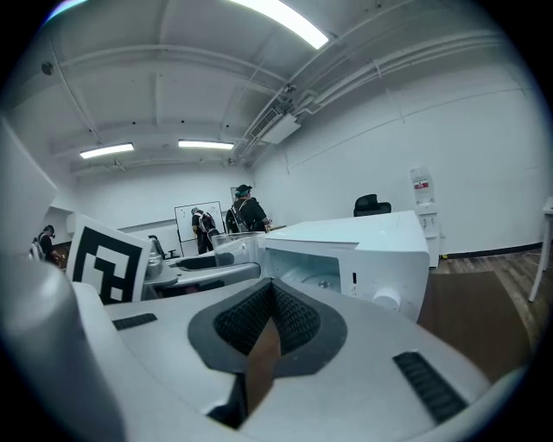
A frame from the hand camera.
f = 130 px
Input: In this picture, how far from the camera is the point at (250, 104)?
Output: Close to 2.235m.
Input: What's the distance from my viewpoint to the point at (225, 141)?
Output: About 3.010m from the camera.
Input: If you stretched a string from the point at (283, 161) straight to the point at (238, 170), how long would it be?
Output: About 1.840m.
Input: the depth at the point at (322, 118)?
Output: Estimated at 2.160m.
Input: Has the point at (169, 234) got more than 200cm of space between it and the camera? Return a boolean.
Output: True
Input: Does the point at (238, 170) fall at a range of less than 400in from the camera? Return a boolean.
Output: True
